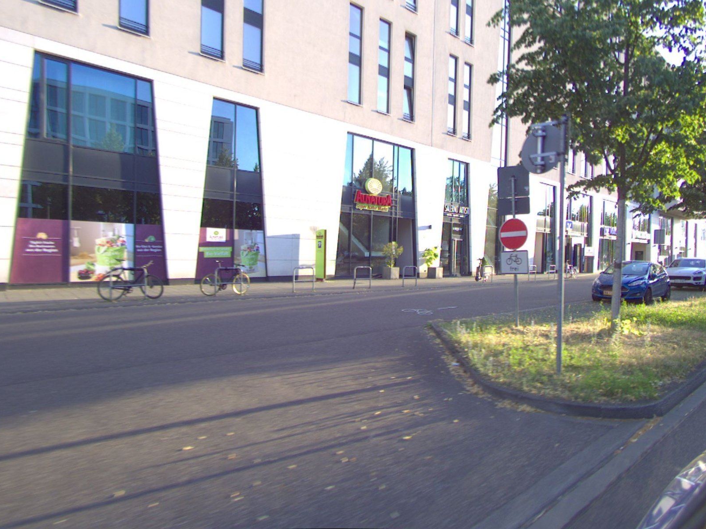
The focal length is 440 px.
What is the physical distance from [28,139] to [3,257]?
340 cm

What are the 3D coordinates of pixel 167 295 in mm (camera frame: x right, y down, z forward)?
(-5276, 848, 12249)

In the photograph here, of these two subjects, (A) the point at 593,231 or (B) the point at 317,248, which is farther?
(A) the point at 593,231

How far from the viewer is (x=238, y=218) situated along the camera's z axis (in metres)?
17.3

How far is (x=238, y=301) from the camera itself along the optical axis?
11.9m

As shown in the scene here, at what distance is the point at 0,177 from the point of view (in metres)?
12.0

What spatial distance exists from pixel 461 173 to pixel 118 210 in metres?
19.7

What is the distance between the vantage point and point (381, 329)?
880 cm

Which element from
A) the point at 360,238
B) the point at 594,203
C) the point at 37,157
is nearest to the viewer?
the point at 37,157

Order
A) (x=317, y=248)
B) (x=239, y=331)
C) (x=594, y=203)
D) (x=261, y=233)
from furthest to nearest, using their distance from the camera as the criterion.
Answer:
(x=594, y=203) → (x=317, y=248) → (x=261, y=233) → (x=239, y=331)

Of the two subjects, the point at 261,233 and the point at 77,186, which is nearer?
the point at 77,186

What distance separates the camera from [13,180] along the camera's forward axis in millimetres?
12187

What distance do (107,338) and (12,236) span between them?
7.98m

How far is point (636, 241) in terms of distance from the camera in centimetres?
5571

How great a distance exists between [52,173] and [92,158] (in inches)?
48.2

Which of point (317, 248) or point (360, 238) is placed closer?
point (317, 248)

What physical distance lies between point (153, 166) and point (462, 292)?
12.0 metres

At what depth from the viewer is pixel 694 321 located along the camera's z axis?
9.27m

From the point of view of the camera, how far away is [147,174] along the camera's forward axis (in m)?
14.8

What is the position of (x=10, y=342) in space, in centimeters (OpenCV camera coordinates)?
(-529, 116, 659)

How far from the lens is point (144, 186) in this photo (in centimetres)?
1474

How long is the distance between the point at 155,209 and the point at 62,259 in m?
3.25

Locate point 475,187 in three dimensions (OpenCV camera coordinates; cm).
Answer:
(769, -469, 2781)
